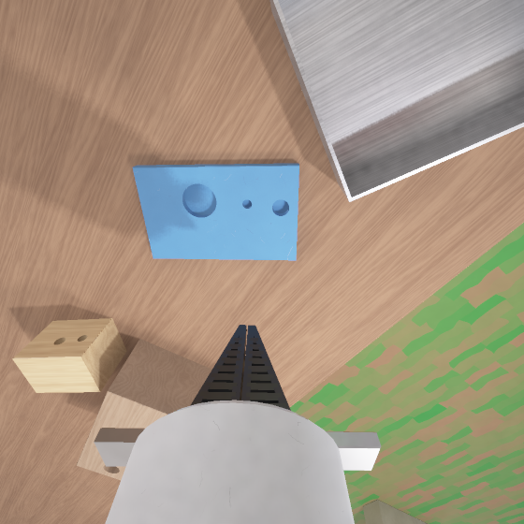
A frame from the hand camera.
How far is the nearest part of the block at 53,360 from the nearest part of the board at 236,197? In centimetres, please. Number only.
9
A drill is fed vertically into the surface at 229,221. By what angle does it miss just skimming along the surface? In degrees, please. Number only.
90
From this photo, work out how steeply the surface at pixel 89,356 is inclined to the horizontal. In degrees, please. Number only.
90
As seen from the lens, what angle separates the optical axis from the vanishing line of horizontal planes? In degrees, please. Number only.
61
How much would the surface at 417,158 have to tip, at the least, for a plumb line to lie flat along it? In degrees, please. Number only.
0
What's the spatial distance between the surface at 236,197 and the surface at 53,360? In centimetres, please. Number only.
21
